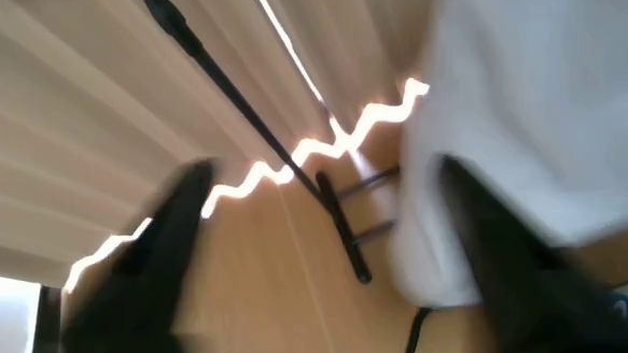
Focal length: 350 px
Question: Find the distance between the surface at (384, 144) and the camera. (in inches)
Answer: 46.0

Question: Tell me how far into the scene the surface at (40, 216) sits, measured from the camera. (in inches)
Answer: 41.2

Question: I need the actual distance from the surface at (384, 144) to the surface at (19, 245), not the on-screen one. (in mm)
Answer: 1250

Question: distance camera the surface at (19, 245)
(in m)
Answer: 1.103

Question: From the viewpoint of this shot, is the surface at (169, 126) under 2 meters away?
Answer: Yes.

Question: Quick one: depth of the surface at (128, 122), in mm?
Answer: 916

